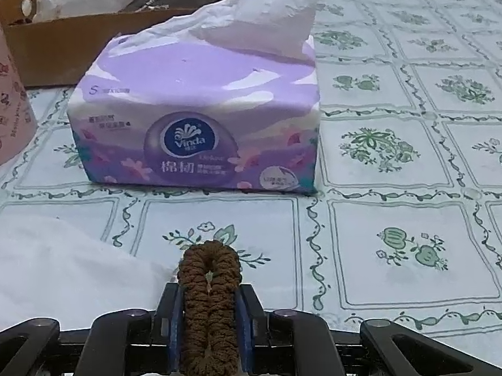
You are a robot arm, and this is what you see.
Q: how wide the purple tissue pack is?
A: 8.1 centimeters.
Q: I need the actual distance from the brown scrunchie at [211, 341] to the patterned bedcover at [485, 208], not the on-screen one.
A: 18.3 centimeters.
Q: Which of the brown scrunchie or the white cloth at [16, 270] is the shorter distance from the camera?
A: The brown scrunchie.
